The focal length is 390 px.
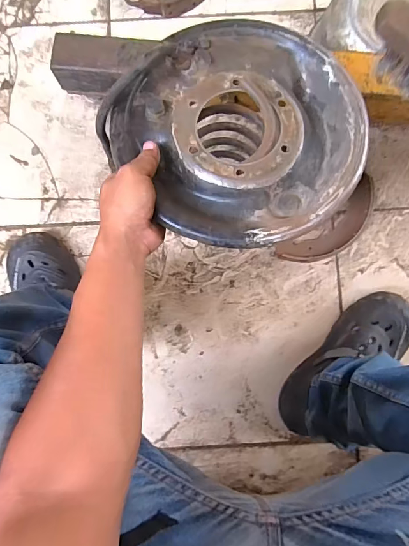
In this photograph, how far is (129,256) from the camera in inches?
14.13

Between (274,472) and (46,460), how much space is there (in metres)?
0.52

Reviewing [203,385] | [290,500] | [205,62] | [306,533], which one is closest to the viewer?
[306,533]

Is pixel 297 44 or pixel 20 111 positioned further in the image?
pixel 20 111

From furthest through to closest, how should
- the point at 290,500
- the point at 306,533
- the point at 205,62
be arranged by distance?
1. the point at 205,62
2. the point at 290,500
3. the point at 306,533

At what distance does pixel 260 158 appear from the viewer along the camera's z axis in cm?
41.8

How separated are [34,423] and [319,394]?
0.42m

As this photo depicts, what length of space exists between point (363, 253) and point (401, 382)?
0.29 metres

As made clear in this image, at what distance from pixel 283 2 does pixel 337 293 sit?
0.57m

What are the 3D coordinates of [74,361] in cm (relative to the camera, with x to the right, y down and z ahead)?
(-10.0, 6.8, 30.1)

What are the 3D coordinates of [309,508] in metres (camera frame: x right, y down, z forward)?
(0.092, 0.208, 0.354)

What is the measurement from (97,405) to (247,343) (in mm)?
445

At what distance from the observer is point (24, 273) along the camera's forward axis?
0.65 metres

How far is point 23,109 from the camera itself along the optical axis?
2.401 ft

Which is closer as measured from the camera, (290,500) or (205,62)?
(290,500)

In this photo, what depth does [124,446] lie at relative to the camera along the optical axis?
0.929ft

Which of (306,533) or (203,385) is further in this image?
(203,385)

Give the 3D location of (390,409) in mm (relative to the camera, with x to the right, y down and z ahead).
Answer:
(225, 166, 489)

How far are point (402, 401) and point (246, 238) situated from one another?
284 mm

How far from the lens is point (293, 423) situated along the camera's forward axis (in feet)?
2.16

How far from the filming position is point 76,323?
0.32 m

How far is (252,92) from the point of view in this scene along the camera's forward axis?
1.392ft

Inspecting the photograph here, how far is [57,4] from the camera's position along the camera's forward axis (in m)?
0.75
